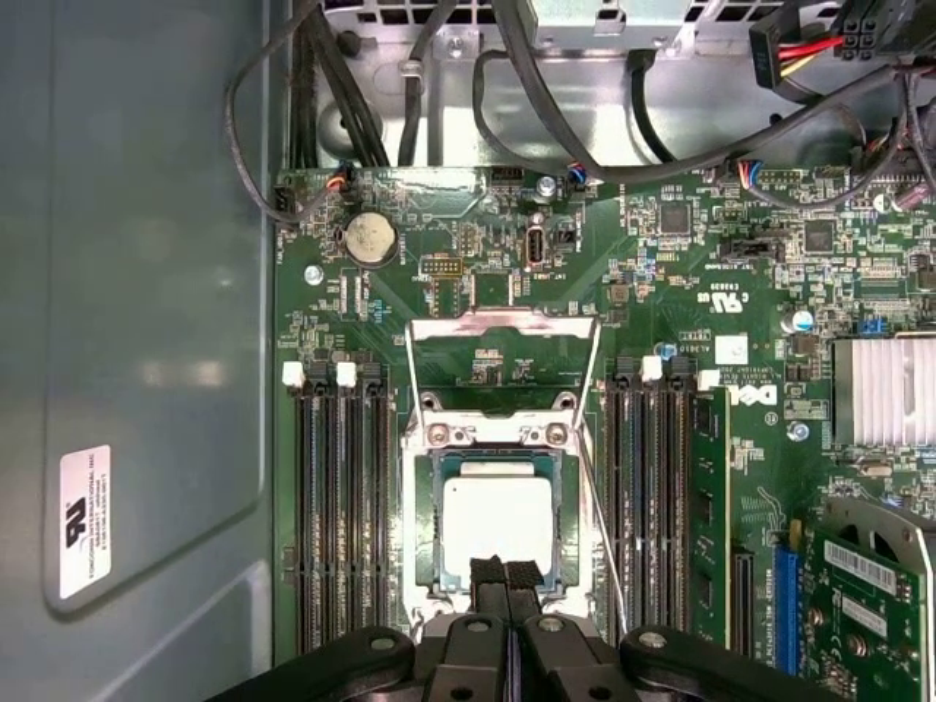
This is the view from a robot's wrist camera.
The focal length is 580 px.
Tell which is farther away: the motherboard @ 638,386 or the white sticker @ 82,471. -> the motherboard
